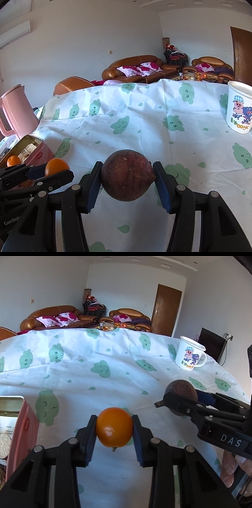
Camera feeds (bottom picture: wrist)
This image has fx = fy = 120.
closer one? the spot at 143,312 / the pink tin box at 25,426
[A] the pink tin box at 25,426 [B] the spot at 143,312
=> [A] the pink tin box at 25,426
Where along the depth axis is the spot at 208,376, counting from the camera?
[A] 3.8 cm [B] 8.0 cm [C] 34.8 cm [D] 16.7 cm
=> [C] 34.8 cm
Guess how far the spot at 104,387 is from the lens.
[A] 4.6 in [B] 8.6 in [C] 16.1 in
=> [B] 8.6 in
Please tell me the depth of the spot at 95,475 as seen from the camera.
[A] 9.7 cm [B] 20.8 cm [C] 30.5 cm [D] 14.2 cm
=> [A] 9.7 cm
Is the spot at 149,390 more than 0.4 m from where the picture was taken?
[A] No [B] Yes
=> [A] No
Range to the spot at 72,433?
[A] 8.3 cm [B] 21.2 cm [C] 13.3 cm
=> [C] 13.3 cm
